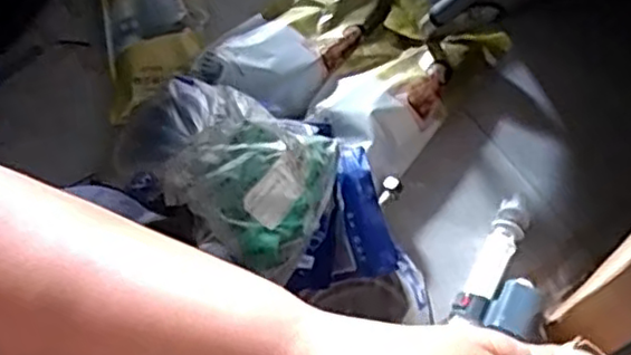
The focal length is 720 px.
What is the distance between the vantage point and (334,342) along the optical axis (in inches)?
9.45

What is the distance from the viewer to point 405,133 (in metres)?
0.871

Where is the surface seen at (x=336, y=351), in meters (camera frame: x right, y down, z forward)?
(0.006, 0.056, 0.237)

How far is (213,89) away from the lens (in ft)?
2.581

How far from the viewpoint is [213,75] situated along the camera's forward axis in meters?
0.878

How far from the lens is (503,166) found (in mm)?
888

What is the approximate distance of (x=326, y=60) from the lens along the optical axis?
3.036ft

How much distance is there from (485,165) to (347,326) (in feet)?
2.234

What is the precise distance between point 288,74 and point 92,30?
27.3cm

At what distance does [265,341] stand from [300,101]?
695 mm

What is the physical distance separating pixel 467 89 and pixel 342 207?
0.267 meters

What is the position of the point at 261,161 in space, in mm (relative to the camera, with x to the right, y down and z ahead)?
(-52, -15, 666)

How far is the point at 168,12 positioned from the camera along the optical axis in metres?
0.902

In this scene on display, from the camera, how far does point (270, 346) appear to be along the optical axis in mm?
233

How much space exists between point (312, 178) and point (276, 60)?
23.2 centimetres

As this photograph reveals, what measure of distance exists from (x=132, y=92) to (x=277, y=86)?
7.06 inches

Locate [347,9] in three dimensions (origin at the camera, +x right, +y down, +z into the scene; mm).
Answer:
(40, -226, 973)

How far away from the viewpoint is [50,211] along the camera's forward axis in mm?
268
